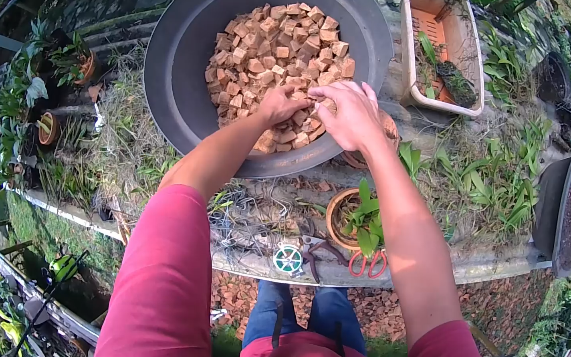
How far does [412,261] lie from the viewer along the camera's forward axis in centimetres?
27.4

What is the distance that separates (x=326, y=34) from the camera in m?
0.50

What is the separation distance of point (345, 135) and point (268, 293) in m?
0.62

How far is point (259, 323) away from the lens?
61.3cm

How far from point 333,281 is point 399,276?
1.512 feet

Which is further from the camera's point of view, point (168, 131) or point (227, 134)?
point (168, 131)

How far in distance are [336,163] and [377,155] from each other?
0.38 metres

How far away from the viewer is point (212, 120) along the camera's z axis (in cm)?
59.6

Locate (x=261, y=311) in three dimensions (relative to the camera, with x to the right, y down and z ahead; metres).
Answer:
(-0.076, 0.414, 0.683)

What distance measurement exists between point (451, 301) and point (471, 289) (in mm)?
1567

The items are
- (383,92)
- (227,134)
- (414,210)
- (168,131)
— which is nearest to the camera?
(414,210)

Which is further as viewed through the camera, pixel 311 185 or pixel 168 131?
pixel 311 185

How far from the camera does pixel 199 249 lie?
0.755ft

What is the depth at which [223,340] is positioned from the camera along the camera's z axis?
134.4 centimetres

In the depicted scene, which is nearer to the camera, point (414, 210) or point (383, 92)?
point (414, 210)

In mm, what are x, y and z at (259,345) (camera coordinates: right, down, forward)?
(-67, 427, 520)

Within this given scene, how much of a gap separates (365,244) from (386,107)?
419 mm

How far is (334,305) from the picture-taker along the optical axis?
0.71m

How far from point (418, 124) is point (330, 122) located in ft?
1.54

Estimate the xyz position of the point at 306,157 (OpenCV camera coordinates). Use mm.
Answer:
(38, -38, 451)

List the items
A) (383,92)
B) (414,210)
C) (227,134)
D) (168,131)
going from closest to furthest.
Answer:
(414,210) → (227,134) → (168,131) → (383,92)

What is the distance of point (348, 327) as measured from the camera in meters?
0.60

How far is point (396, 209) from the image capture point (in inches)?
12.18
